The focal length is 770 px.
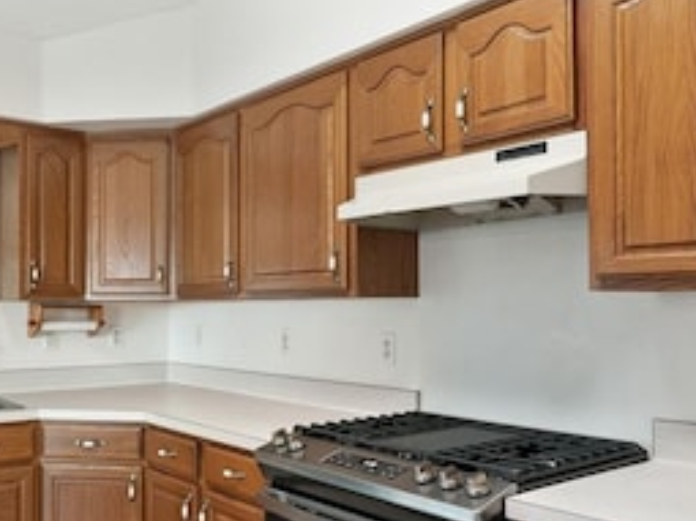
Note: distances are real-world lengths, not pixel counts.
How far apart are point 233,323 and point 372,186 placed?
138cm

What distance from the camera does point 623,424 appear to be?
6.96 ft

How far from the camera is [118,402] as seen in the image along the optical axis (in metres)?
3.10

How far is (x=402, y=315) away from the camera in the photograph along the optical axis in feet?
8.95

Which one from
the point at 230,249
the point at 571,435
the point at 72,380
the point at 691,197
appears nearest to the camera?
the point at 691,197

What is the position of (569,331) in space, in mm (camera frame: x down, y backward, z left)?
(205, -2247, -600)

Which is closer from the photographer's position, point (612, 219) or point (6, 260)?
point (612, 219)

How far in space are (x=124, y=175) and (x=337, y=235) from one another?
1334mm

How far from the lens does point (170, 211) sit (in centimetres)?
334

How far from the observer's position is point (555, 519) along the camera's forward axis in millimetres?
1555

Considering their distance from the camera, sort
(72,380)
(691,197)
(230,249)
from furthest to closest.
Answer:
(72,380)
(230,249)
(691,197)

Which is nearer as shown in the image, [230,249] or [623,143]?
[623,143]

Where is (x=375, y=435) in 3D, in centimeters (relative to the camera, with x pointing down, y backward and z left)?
(51, -221, -7)

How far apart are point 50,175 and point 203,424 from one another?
4.81ft

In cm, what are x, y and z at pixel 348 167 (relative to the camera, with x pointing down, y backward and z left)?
(-29, -251, 2)

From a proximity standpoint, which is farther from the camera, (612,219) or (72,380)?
(72,380)

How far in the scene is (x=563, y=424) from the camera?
2.25 meters

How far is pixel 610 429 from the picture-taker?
2.15 meters

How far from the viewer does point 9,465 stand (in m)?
2.78

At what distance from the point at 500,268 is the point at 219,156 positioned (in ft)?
4.13

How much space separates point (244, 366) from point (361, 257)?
1187 millimetres

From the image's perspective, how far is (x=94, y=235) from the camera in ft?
11.0

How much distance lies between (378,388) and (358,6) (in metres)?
1.29
